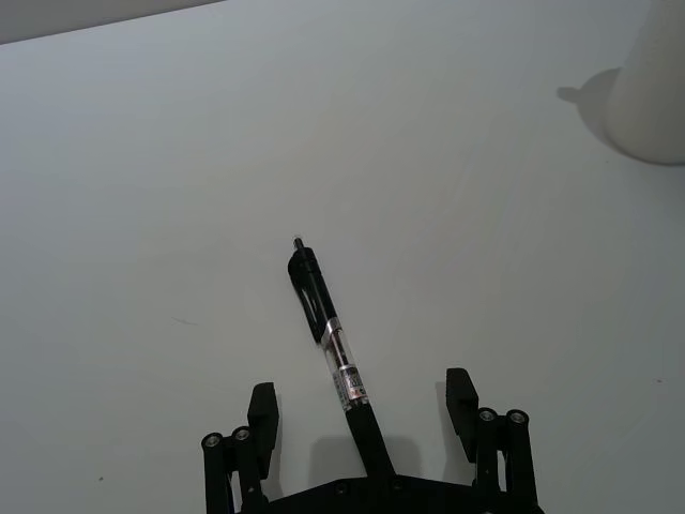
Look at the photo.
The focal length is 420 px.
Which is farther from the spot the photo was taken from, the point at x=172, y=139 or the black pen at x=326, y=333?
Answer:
the point at x=172, y=139
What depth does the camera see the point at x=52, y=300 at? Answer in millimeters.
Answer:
212 mm
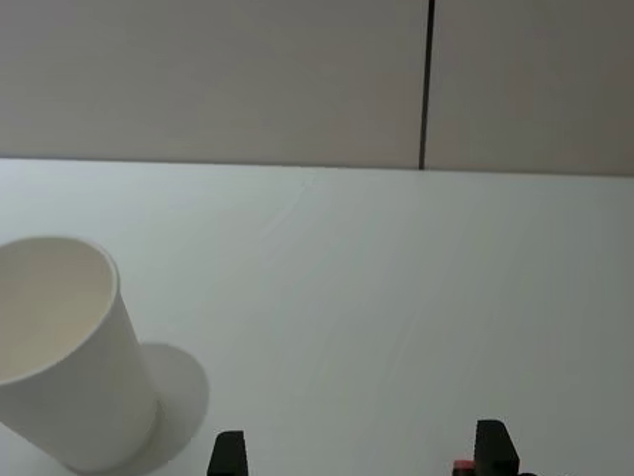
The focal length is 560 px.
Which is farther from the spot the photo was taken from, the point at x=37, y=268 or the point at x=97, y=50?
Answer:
the point at x=97, y=50
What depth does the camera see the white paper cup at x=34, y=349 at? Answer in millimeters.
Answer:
303 mm
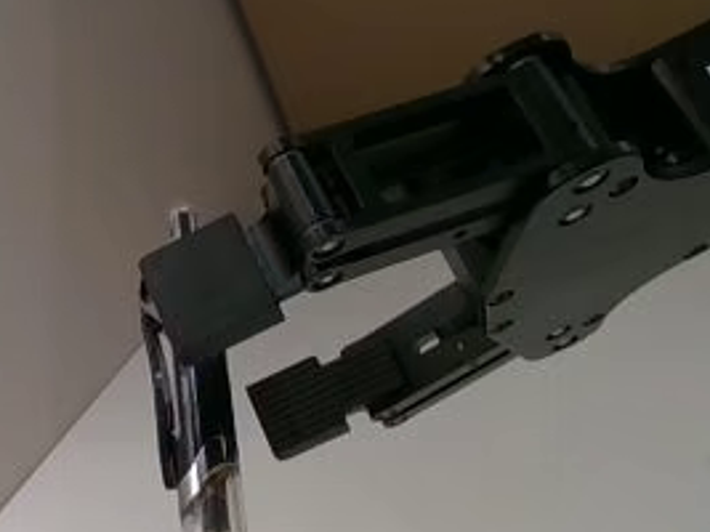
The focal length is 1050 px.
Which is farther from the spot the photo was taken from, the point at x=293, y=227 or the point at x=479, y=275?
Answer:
the point at x=479, y=275
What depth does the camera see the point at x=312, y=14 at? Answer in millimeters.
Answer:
872 mm
